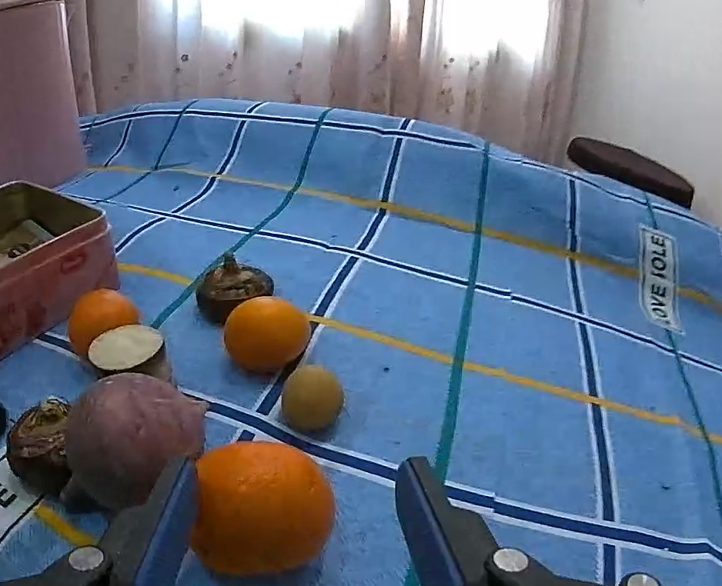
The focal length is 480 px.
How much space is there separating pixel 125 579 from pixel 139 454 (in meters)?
0.065

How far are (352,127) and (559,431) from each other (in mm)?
319

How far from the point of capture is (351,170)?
39.7 cm

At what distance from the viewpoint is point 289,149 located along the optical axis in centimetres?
41.5

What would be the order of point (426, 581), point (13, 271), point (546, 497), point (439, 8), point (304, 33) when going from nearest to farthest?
point (426, 581) < point (546, 497) < point (13, 271) < point (304, 33) < point (439, 8)

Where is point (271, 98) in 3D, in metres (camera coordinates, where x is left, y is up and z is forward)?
(0.233, 0.548, 1.226)

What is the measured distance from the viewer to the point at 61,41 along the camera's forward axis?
365mm

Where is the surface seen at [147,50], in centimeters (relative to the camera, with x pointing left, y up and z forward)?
(47.1, 58.6, 91.9)

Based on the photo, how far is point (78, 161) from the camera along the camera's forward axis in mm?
440

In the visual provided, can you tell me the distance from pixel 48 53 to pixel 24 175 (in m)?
0.132

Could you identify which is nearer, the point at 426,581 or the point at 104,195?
the point at 426,581

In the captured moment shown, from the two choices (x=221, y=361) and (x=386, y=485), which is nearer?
(x=386, y=485)

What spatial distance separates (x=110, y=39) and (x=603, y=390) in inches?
44.54

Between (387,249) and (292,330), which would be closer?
(292,330)

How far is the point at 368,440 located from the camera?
0.608 ft

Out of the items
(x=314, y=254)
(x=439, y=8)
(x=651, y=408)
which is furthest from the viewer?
(x=439, y=8)

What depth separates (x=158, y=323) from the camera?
234 millimetres

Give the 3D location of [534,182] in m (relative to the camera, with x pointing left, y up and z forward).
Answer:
(-0.143, 0.092, 0.362)

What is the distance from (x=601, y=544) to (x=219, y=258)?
267mm

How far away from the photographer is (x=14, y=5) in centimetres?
29.6

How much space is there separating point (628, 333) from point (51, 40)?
22.02 inches

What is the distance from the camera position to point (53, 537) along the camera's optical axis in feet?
0.404

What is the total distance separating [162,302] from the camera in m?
0.249
